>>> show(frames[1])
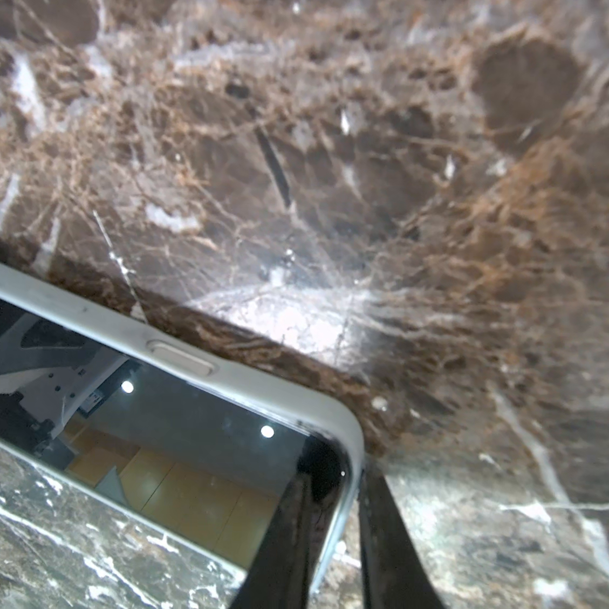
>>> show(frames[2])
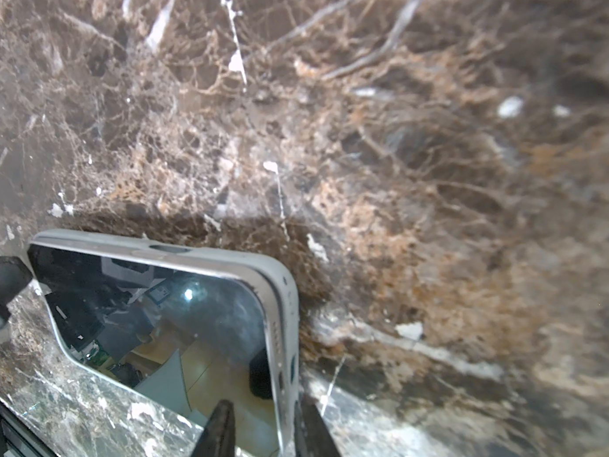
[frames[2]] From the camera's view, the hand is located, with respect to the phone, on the right.
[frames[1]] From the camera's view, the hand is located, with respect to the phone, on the right.
